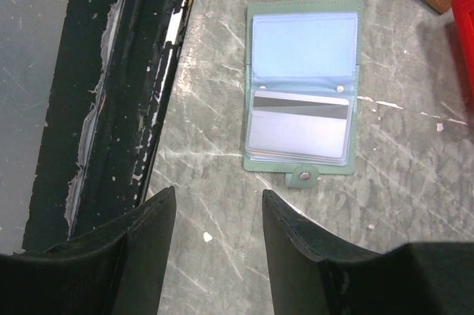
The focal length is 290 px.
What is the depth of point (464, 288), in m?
0.030
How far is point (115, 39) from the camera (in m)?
0.293
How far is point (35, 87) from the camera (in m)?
0.303
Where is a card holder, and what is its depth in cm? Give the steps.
Location: (303, 33)
Edge pixels: (245, 91), (356, 94)
Span in pixels = sqrt((356 - 245)^2 + (94 - 91)^2) = 111 px
Real span: about 10.2 cm
Distance from the camera = focal length * real span / span in pixels = 290 * 10.2 / 111 = 26.6 cm
